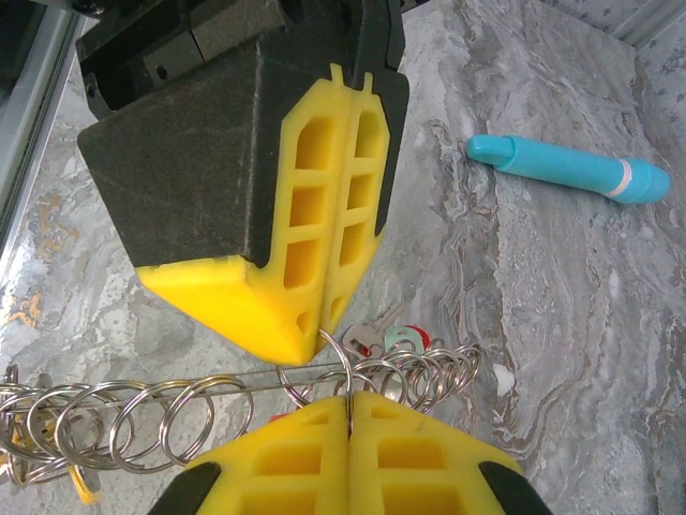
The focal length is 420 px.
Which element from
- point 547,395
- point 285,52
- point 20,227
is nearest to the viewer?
point 285,52

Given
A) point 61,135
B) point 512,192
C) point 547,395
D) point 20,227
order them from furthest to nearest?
point 512,192, point 547,395, point 61,135, point 20,227

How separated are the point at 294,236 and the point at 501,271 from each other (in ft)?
0.925

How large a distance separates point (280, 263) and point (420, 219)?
0.250m

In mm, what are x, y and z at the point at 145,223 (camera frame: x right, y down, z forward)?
(-40, -7, 83)

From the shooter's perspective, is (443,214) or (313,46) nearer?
(313,46)

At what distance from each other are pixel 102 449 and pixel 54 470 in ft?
0.055

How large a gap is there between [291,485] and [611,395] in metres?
0.347

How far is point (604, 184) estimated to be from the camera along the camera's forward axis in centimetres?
39.6

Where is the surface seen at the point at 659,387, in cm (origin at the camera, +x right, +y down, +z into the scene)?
(26.5, 10.9, 34.8)

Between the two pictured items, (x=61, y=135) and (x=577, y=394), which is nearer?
(x=61, y=135)

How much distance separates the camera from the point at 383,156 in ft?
0.328

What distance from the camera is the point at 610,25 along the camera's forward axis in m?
0.659

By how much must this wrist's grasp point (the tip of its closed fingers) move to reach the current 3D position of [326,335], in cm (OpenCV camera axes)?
(-0.5, -1.7, 0.5)

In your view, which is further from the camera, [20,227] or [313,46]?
[20,227]

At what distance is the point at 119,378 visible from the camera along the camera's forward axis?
7.65 inches

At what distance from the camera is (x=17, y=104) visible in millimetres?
229

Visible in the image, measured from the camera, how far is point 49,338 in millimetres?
190

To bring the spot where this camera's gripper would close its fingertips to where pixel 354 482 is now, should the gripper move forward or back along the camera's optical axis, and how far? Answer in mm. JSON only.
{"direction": "back", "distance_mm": 34}

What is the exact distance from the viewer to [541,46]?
525mm

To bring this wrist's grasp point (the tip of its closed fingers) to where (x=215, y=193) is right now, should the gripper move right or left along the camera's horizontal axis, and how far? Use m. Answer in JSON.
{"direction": "left", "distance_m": 0.023}

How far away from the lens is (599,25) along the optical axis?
2.164 ft

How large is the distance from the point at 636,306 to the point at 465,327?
0.206 m

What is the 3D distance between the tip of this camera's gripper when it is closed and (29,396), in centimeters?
14.0

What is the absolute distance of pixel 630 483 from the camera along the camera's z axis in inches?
11.53

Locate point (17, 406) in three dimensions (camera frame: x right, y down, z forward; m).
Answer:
(-0.124, 0.056, 0.157)

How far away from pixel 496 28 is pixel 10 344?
1.807 feet
